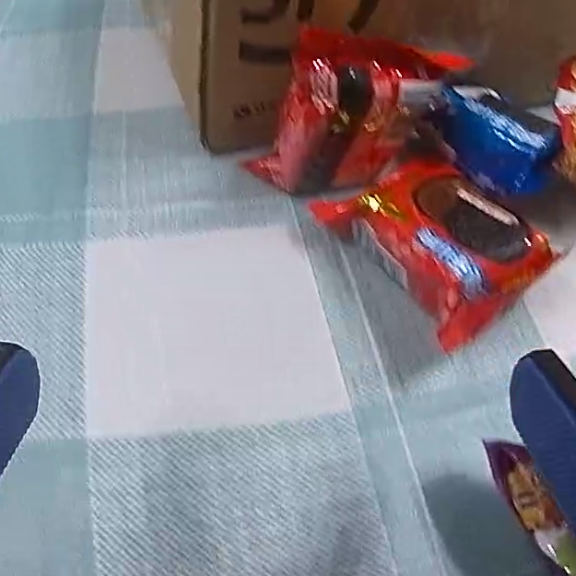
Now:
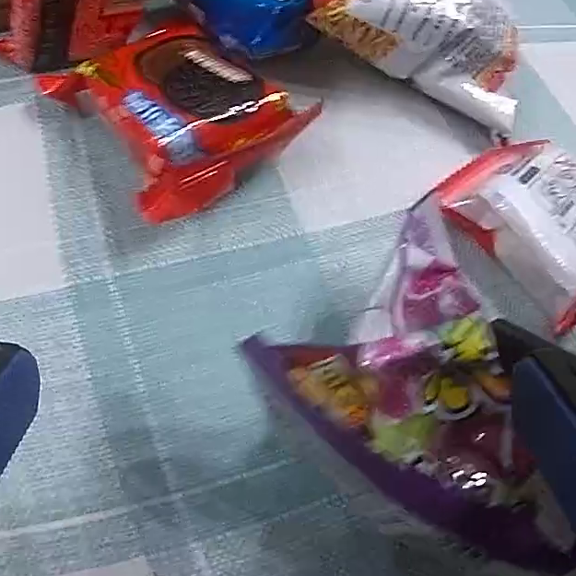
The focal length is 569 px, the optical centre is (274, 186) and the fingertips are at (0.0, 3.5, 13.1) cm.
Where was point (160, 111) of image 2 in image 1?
[450, 248]
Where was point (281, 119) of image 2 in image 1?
[544, 259]
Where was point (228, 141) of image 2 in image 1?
[506, 280]
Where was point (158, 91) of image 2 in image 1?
[443, 229]
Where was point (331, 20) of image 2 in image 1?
[573, 166]
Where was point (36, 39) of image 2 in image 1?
[309, 164]
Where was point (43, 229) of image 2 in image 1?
[322, 352]
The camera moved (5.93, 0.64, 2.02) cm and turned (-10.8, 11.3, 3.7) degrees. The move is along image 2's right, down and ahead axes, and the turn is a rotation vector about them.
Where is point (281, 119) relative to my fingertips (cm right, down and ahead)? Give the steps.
Same point in image 1: (544, 259)
Lens distortion: too large to triangulate
Depth by eye ≈ 19.4 cm
Right of the camera = (x - centre x) * depth / focal length = (281 - 274) * 19.4 / 569 = 0.2 cm
Down from the camera = (y - centre y) * depth / focal length = (119 - 186) * 19.4 / 569 = -2.3 cm
Offset = (right, down, depth) - fingertips = (0.2, -2.3, 19.4) - (0.0, 3.5, 13.1) = (0.2, -5.8, 6.3) cm
Between the fingers? no
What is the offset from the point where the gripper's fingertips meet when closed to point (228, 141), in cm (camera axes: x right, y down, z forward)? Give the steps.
Same point in image 1: (506, 280)
Lens distortion: too large to triangulate
Depth by eye ≈ 18.3 cm
Right of the camera = (x - centre x) * depth / focal length = (228 - 274) * 18.3 / 569 = -1.5 cm
Down from the camera = (y - centre y) * depth / focal length = (141 - 186) * 18.3 / 569 = -1.4 cm
Offset = (right, down, depth) - fingertips = (-1.5, -1.4, 18.3) - (0.0, 3.5, 13.1) = (-1.5, -4.9, 5.2) cm
Between the fingers? no
